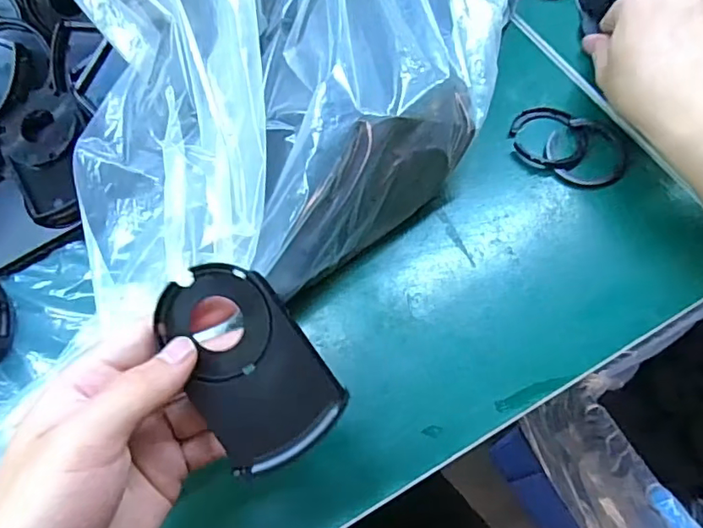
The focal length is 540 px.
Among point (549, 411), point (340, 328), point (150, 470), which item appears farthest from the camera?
point (549, 411)

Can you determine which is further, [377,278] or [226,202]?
[377,278]

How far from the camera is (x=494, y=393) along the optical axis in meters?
0.304

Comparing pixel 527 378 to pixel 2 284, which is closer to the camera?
pixel 527 378

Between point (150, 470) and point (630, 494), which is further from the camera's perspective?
point (630, 494)

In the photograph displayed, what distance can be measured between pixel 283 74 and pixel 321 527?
0.839 ft

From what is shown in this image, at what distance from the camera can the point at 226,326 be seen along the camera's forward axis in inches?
9.73

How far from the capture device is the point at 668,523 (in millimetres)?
526

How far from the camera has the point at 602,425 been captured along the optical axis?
56.6 centimetres

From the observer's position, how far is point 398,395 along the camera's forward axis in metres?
0.307

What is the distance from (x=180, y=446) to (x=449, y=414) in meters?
0.142

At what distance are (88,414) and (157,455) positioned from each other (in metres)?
0.055

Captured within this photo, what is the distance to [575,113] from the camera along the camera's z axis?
0.375 metres

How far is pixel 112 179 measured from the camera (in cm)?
29.0

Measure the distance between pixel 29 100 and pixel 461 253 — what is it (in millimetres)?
301

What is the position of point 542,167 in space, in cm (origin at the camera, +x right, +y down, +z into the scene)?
(12.7, -6.4, 36.2)

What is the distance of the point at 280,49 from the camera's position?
0.325 meters

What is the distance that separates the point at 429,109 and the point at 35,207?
0.256 m

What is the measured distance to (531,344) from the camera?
1.031ft

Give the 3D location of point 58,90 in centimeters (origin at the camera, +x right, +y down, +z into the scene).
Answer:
(-19.5, -11.5, 36.1)

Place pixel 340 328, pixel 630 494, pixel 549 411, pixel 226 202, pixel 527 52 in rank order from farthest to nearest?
pixel 549 411 → pixel 630 494 → pixel 527 52 → pixel 340 328 → pixel 226 202

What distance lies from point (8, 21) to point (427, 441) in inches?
14.91

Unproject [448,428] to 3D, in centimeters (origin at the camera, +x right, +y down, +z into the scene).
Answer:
(5.3, 9.0, 29.6)
